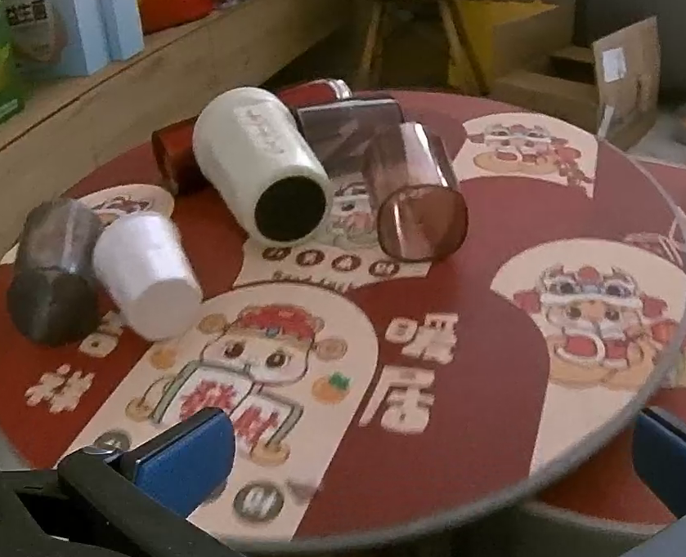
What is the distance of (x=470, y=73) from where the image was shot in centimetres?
174.7

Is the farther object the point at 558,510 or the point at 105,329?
the point at 105,329

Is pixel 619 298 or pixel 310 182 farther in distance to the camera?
pixel 310 182

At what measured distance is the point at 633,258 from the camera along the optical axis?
0.392m

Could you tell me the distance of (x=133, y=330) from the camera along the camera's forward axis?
1.295 feet

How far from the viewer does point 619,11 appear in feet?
4.972

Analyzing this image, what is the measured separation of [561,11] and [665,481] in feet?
5.668

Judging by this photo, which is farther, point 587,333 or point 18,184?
point 18,184

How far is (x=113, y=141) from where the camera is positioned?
1051 millimetres

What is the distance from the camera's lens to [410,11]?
1771mm

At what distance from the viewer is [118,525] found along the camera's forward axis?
71mm

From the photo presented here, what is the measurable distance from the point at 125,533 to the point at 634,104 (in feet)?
5.287

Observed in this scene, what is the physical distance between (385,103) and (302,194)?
0.443 feet

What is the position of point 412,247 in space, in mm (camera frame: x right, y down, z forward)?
(47, -21, 411)

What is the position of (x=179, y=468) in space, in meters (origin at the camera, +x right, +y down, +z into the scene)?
(-0.032, 0.035, 0.108)

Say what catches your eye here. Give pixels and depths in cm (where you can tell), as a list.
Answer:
- clear pink cup [418, 204]
- round red patterned table [463, 351]: 34.2 cm
- dark red cup [177, 159]: 51.2 cm
- dark smoky cup [54, 269]: 36.1 cm
- tall cream tumbler [262, 163]: 41.7 cm
- small white cup [148, 274]: 35.6 cm

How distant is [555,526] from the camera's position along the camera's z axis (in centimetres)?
30.1

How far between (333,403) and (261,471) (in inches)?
2.22
